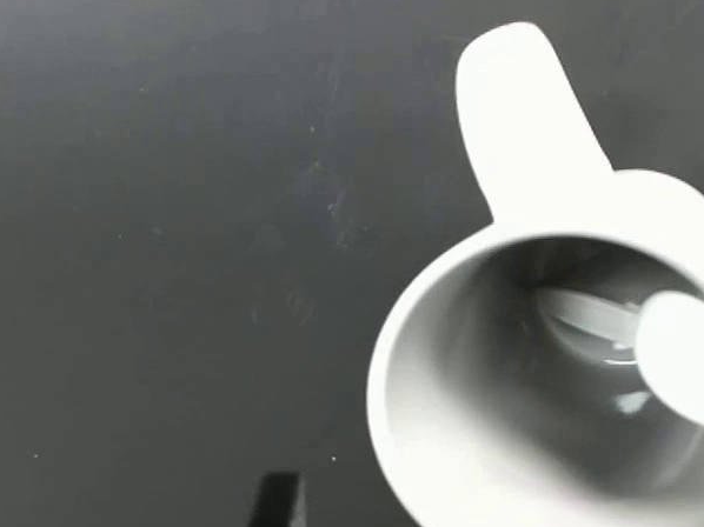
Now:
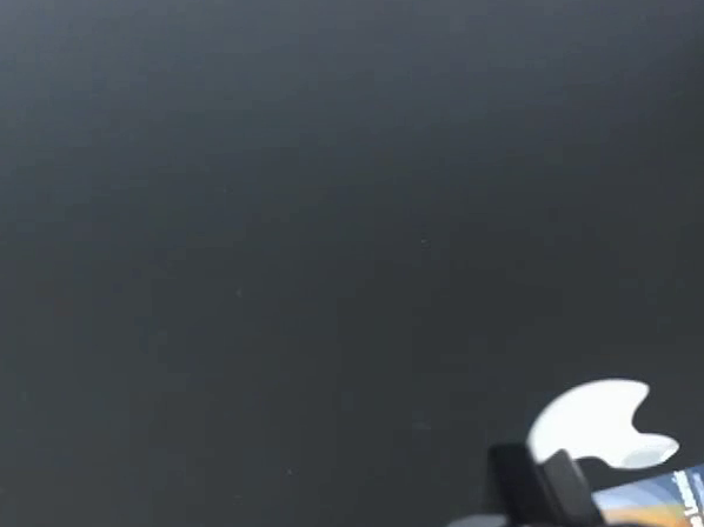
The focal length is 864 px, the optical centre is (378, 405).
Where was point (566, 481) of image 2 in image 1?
on the gripper
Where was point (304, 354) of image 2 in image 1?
out of view
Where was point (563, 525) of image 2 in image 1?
on the gripper
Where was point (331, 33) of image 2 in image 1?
out of view
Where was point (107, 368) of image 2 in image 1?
out of view
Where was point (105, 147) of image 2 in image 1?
out of view
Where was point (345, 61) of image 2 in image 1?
out of view
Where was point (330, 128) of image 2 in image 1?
out of view
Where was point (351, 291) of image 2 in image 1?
out of view
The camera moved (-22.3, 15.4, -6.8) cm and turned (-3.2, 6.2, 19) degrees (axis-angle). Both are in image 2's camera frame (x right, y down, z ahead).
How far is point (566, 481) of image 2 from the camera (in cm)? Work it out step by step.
Same point in image 1: it moves with the camera, so can't triangulate
Estimated depth ≈ 15.1 cm
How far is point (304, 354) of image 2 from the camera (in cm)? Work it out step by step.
Same point in image 1: out of view, so can't triangulate
Estimated depth ≈ 52.0 cm
